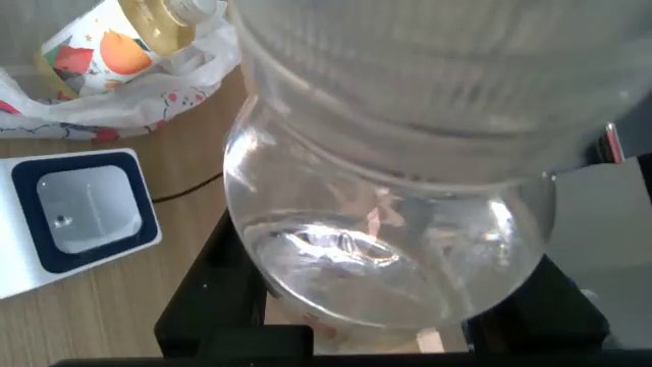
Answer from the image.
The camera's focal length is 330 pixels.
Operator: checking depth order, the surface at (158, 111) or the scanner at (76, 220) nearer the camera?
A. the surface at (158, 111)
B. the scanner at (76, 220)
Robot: B.
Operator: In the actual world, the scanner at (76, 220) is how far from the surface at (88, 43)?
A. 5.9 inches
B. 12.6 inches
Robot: A.
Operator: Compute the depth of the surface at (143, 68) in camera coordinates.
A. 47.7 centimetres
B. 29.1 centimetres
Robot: B.
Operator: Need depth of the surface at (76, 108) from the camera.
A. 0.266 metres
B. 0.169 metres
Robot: A.
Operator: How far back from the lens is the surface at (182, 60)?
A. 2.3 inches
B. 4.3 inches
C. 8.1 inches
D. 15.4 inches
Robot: D.
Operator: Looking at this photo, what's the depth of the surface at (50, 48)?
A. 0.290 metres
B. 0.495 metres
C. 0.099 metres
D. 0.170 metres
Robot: A.
